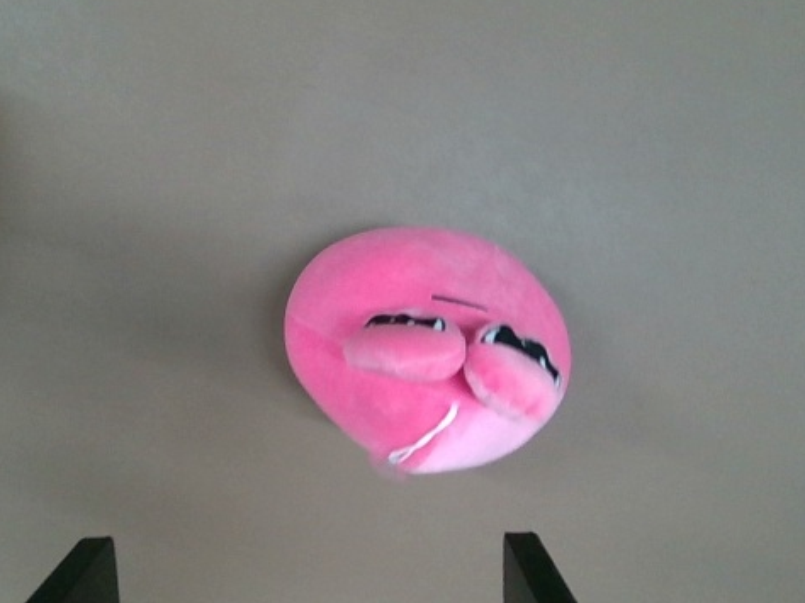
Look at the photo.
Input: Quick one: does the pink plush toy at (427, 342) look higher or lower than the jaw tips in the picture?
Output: Higher
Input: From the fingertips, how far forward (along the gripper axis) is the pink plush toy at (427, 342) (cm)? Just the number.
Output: 16.9
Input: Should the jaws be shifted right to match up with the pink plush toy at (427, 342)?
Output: Yes
